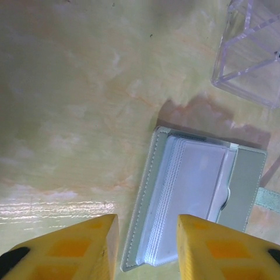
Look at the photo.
With respect to the gripper tips, the lateral displacement of the snap seen at column 277, row 203 is 0.141 m to the right.
Counting only the direction the gripper points, the snap seen at column 277, row 203 is ahead of the jaw tips by 0.116 m.
